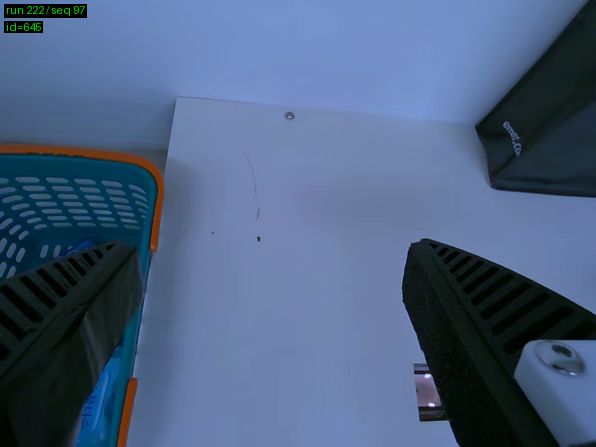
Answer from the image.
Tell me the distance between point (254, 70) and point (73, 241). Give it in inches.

That's roughly 15.2 in.

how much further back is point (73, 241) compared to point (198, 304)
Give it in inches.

By about 5.7 in.

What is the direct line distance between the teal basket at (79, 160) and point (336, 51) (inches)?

About 13.9 in apart.

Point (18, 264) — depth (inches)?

Somewhere near 20.7 in.

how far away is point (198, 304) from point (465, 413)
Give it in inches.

Around 15.1 in, point to point.

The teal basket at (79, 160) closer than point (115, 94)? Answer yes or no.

yes

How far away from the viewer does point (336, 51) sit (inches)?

Approximately 19.0 in.

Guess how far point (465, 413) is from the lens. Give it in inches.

The camera is 2.9 in from point (465, 413).

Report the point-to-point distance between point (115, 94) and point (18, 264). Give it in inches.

Approximately 11.3 in.

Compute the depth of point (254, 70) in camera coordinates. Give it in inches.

The camera is 19.9 in from point (254, 70).

